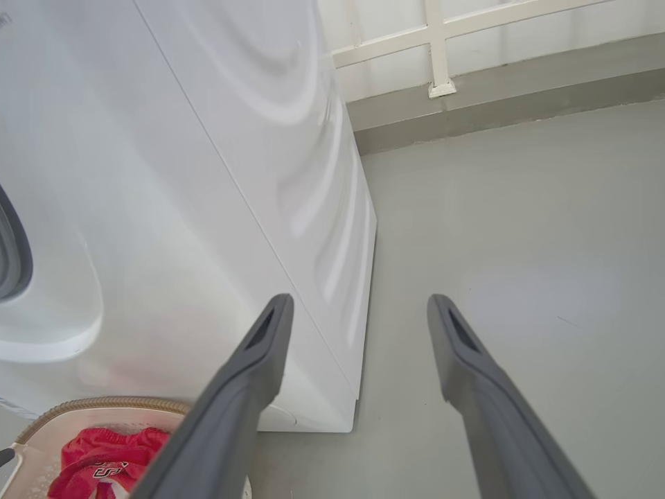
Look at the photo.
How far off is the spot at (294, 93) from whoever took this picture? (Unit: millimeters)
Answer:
I'd estimate 379 mm.
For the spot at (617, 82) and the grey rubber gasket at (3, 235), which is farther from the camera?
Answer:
The spot at (617, 82) is the more distant one.
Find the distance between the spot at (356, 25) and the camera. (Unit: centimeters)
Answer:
Close to 102.7 cm.
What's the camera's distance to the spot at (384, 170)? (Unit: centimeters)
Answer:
Maybe 95.3 cm.
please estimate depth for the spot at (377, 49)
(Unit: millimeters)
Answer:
Depth: 1018 mm.
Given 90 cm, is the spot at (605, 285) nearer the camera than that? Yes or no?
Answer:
yes
